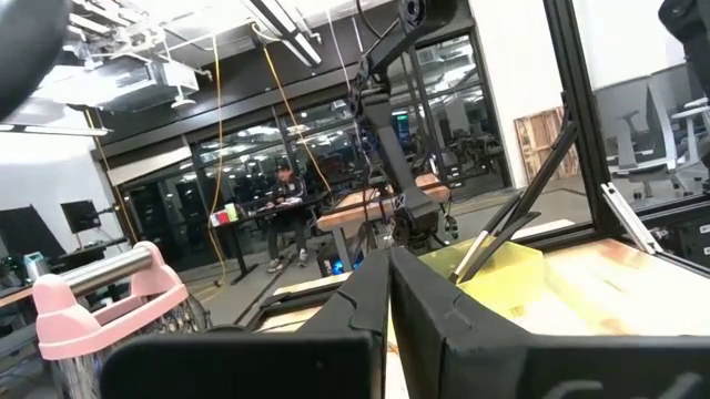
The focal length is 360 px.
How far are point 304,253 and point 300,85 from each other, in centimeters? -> 208.1
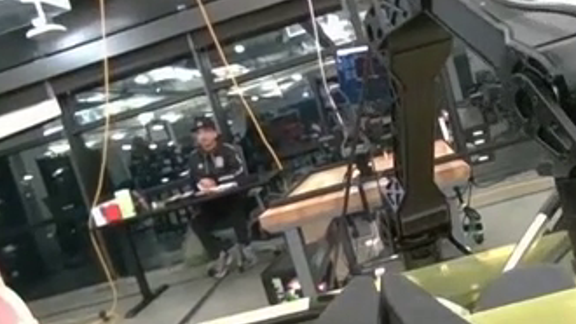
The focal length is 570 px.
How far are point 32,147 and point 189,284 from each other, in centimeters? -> 166.7
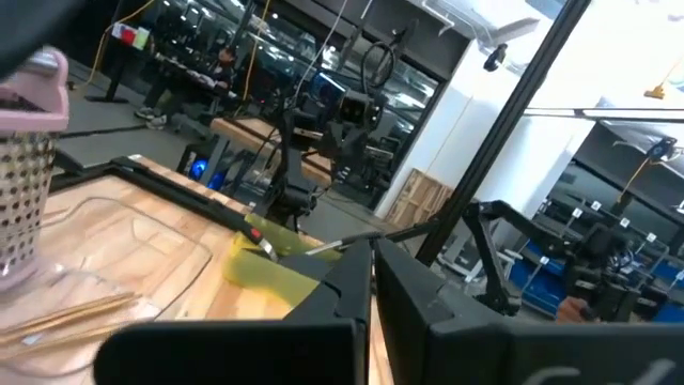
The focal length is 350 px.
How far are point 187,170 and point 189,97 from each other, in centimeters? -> 147.4
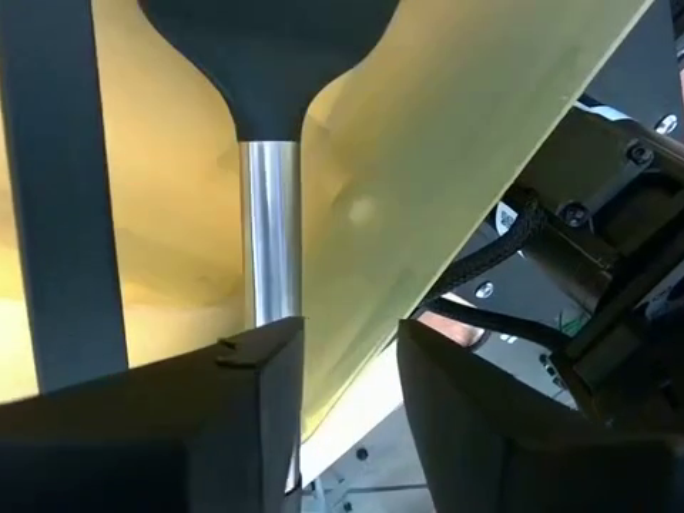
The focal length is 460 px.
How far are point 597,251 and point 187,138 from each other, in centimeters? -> 12.1
